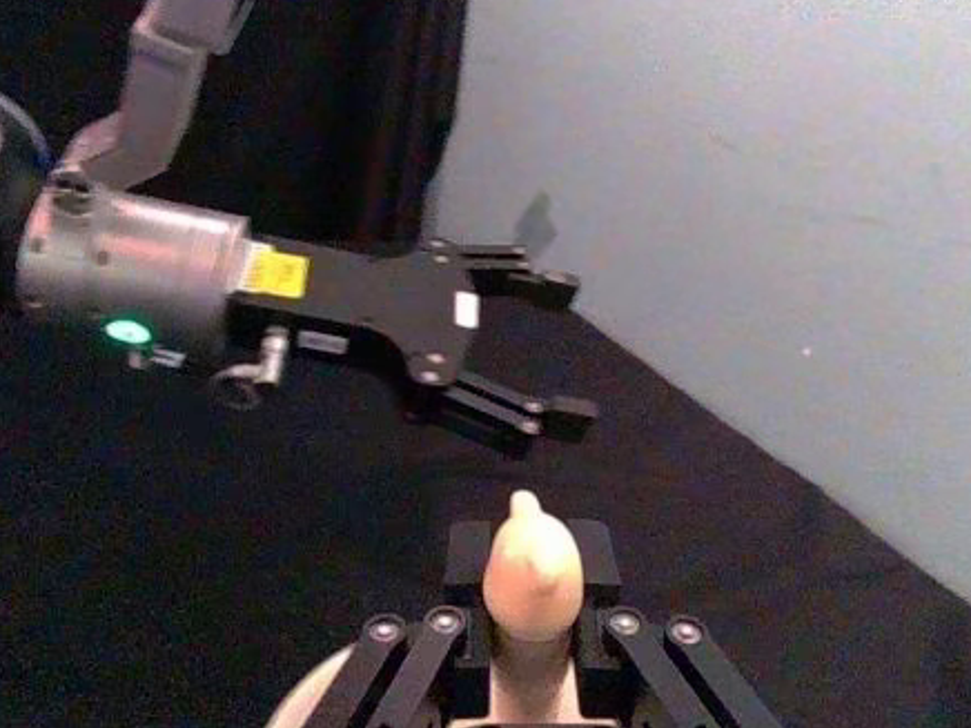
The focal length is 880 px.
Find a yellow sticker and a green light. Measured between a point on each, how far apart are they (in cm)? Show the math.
Yellow sticker: at (272, 270), depth ≈ 34.9 cm
Green light: at (123, 330), depth ≈ 33.5 cm
Offset in the image plane ≈ 5.9 cm
Depth offset = 34.9 - 33.5 = 1.4 cm
Total distance = sqrt(offset in the image plane^2 + depth offset^2) = sqrt(5.9^2 + 1.4^2) = 6.1 cm
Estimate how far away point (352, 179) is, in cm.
100.3
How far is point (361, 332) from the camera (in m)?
0.342
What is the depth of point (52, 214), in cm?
31.5
